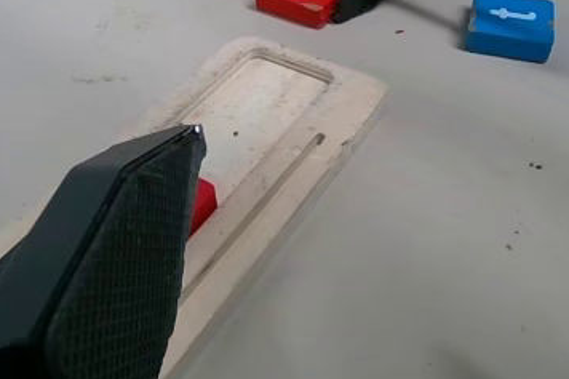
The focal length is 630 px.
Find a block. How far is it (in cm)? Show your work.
Position in the image: (512, 26)
Edges: (470, 19), (554, 32)
Span in pixels = √((554 − 470)² + (32 − 19)²) = 85 px
Actual span ≈ 3.1 cm
Distance from the camera = focal length × actual span / span in pixels = 630 × 3.1 / 85 = 23.0 cm
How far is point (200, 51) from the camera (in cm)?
22.5
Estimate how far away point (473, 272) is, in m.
0.16
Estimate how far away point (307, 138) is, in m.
0.19
